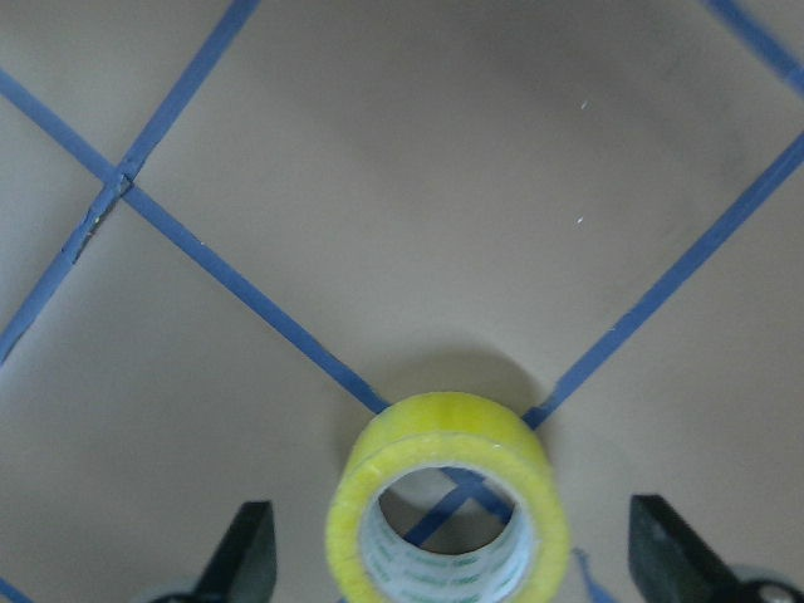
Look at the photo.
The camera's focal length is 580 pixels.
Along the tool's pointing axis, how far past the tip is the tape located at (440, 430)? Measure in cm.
10.1 cm

